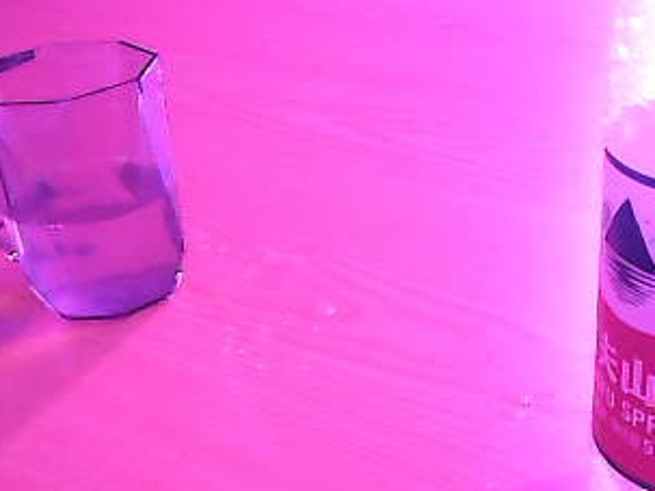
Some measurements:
> Check if the spot at [245, 9] is closer to camera than the spot at [191, 262].
No
> Verify: the spot at [212, 271] has smaller depth from the camera than the spot at [98, 148].
No
> So how far away from us is the spot at [16, 120] in this picture?
Roughly 0.38 meters.
> What's the distance from my viewpoint to the spot at [215, 347]?
I'd say 0.41 meters.
> What's the straight distance from the spot at [141, 412] over to the spot at [191, 262]?
They're about 0.12 meters apart.
